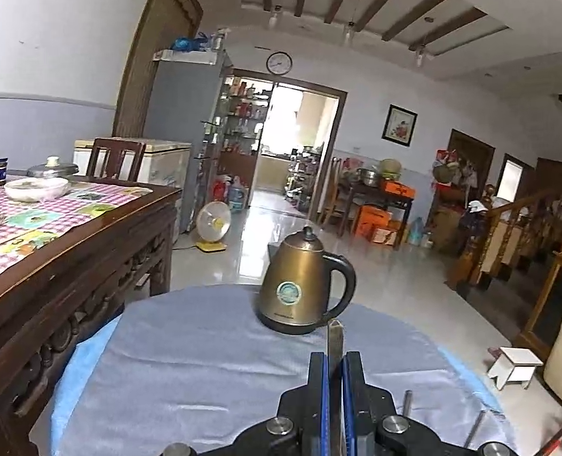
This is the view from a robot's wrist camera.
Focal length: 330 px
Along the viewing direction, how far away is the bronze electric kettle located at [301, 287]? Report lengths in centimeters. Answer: 69.5 cm
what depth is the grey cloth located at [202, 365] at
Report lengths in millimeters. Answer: 546 mm
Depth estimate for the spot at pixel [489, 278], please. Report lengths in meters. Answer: 2.886 m
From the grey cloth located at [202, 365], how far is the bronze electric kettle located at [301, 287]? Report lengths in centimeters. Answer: 26.8 cm
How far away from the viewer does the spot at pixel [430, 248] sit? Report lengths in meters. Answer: 4.771 m
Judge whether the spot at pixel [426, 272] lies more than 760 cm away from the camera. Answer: No
